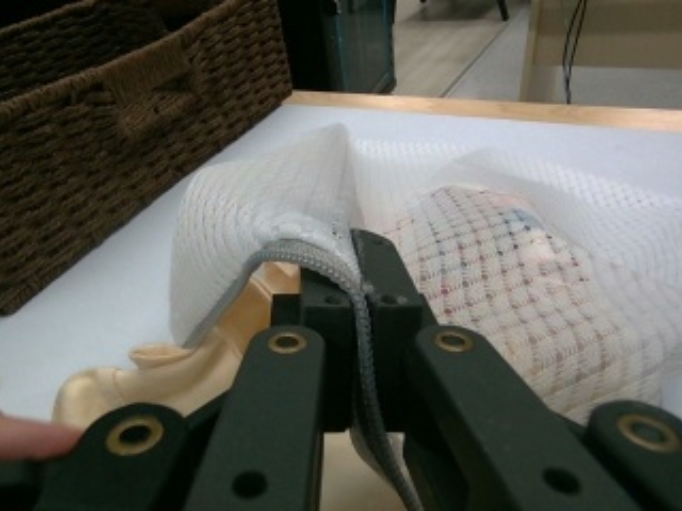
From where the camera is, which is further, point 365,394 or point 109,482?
point 365,394

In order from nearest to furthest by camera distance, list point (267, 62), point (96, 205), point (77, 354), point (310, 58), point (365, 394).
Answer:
point (365, 394) < point (77, 354) < point (96, 205) < point (267, 62) < point (310, 58)

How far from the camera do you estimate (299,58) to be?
61.92 inches

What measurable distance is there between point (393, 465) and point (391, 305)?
0.03 meters

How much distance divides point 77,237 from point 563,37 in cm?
134.0

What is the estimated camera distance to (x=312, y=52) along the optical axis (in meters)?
1.55

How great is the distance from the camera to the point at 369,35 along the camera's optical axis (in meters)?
1.75

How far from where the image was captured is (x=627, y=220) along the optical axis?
0.910 ft

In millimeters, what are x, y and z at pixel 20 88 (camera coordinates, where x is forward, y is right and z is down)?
(495, -358, -187)

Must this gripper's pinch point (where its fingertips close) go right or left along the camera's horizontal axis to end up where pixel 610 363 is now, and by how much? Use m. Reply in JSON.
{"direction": "right", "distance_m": 0.096}

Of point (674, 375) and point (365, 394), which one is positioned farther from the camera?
point (674, 375)

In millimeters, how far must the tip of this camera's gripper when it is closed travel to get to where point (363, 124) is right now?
352

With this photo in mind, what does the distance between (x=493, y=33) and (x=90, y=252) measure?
105.38 inches

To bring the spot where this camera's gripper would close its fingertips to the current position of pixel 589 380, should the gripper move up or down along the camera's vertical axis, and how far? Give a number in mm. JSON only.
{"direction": "down", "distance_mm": 39}

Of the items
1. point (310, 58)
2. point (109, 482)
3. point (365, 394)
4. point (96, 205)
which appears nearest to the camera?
point (109, 482)

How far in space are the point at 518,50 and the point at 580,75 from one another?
68.9 cm

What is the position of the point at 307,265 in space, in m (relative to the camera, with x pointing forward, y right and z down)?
(0.094, -0.007, 0.002)

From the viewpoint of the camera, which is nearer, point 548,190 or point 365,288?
point 365,288

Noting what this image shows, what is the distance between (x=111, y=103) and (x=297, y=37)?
1.35 metres

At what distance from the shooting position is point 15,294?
11.64 inches

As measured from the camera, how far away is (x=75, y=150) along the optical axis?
0.31 m

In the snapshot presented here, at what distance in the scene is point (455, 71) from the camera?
7.118ft

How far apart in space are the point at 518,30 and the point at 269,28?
2468 millimetres

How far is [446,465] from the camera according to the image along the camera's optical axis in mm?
67

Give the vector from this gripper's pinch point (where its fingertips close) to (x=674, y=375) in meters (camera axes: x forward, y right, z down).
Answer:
(0.082, 0.133, 0.043)

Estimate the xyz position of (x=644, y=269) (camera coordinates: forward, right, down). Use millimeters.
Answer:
(249, 158, 7)

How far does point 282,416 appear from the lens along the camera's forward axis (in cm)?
5.7
